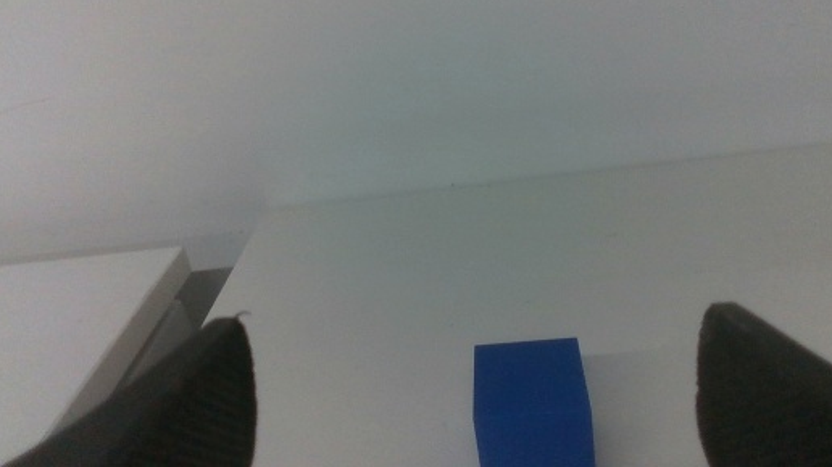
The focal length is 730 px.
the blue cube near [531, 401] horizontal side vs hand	Right.
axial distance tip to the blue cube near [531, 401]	158 mm.
